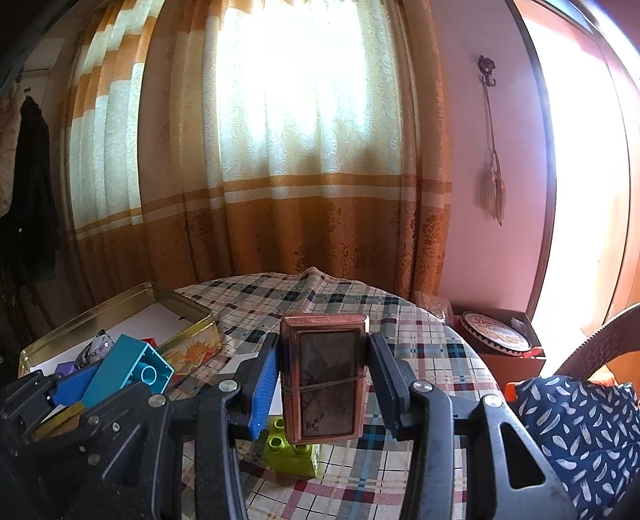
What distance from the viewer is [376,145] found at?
57.9 cm

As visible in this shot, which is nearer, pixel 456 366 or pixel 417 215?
pixel 456 366

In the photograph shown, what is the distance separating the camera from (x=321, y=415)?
0.108 m

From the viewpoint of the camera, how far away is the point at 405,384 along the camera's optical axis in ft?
0.251

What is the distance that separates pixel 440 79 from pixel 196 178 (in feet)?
2.474

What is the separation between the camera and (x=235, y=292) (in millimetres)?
403

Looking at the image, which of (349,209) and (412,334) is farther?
(349,209)

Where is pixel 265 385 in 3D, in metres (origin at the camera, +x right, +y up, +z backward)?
(-0.022, -0.041, -0.084)

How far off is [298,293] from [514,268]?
0.776 metres

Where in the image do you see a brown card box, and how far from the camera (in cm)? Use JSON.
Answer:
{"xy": [323, 372], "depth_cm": 10.8}

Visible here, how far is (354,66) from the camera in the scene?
0.497 m

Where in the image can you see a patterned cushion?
(580,436)

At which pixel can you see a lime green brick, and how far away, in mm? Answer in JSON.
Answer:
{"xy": [292, 452], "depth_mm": 122}

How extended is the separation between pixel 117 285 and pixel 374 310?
122.9cm

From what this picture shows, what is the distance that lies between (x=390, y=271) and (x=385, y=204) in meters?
0.181

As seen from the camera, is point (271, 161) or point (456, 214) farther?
point (456, 214)

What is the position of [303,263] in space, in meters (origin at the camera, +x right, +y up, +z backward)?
(-0.056, 0.037, -0.715)

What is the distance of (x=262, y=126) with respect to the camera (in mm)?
591

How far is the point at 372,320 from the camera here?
1.012 ft

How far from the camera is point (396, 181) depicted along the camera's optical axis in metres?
0.555
